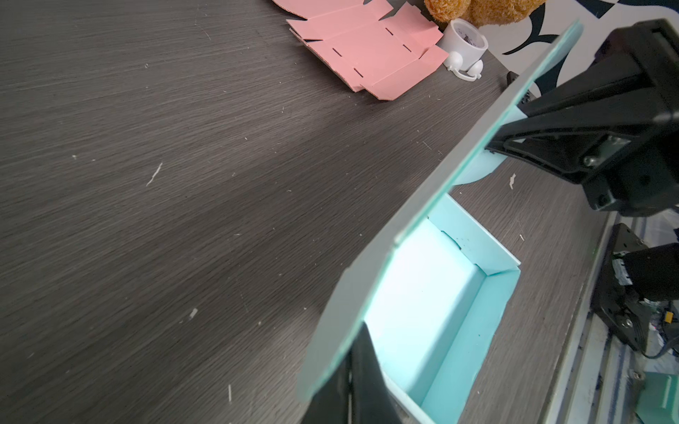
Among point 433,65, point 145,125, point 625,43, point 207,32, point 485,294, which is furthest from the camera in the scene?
point 433,65

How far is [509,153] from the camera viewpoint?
175 mm

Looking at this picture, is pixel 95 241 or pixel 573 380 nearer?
pixel 95 241

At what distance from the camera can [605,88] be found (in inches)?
5.48

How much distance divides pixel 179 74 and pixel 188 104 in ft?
0.134

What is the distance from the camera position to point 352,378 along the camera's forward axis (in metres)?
0.067

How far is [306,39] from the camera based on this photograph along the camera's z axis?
1.098ft

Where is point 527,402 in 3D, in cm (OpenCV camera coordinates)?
(17.1, 17.9, 22.6)

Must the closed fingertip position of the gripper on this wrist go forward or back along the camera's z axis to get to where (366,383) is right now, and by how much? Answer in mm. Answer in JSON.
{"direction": "back", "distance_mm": 30}

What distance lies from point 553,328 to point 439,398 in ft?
0.600

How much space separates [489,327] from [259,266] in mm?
209

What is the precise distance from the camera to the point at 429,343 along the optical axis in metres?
0.217

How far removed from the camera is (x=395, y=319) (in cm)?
21.6

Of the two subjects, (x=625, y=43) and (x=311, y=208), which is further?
(x=311, y=208)

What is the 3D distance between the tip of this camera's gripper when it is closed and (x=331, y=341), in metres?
0.013

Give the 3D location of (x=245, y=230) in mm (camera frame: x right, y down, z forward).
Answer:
(-91, 24, 209)

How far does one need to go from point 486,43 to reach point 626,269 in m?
0.407

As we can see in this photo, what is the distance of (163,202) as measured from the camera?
197 millimetres

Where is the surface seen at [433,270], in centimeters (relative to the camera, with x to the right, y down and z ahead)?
(8.9, 6.7, 24.9)

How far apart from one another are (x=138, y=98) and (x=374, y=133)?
0.824 ft

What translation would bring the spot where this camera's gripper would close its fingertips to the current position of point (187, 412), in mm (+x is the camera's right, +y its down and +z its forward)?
(-102, 75, 58)

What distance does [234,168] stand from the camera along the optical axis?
23.0cm

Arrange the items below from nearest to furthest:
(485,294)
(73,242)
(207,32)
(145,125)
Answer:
1. (73,242)
2. (145,125)
3. (485,294)
4. (207,32)

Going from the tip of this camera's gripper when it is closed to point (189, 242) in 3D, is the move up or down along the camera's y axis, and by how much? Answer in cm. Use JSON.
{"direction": "up", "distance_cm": 2.1}

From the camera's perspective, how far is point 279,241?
21.5cm

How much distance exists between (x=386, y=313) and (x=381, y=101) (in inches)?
10.42

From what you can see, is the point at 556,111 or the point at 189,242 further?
the point at 189,242
